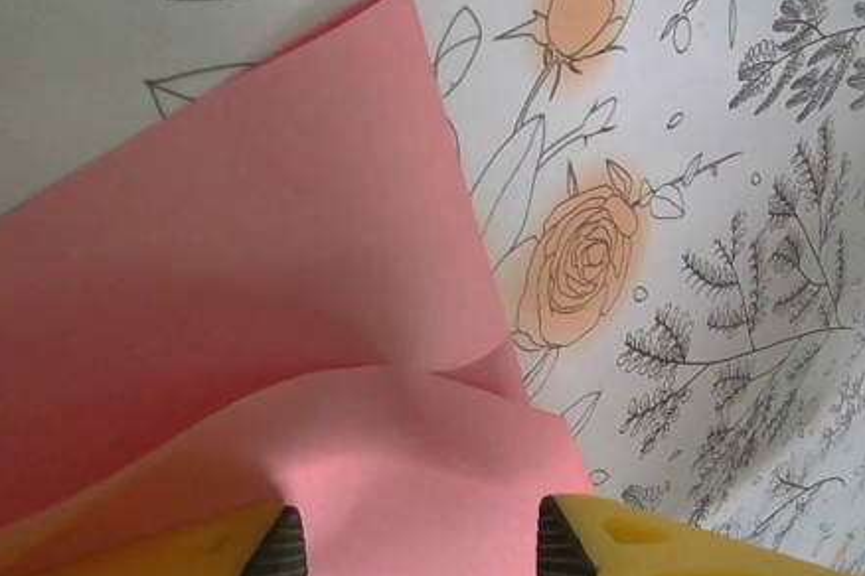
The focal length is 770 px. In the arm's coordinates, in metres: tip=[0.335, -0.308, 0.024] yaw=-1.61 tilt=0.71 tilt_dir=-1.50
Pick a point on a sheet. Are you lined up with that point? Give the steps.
Sheet: pixel (719, 0)
Where the gripper would land if lowered straight down: (395, 513)
Error right in the picture ≈ 0.071 m
Error up in the picture ≈ 0.057 m
Picture right, in the arm's axes = (cos(yaw), sin(yaw)) = (cos(-1.61), sin(-1.61)) = (-0.039, -0.999)
Picture up, in the arm's axes = (-sin(yaw), cos(yaw)) = (0.999, -0.039)
Move = error right × picture right + error up × picture up = 0.071 × (-0.039, -0.999) + 0.057 × (0.999, -0.039) = (0.054, -0.073) m
Target = tip + move = (0.335, -0.308) + (0.054, -0.073) = (0.389, -0.381) m
Length of the move = √(0.054² + (-0.073)²) = 0.091 m
Lined up (within 0.02 m)? 0.091 ≥ 0.02, so no
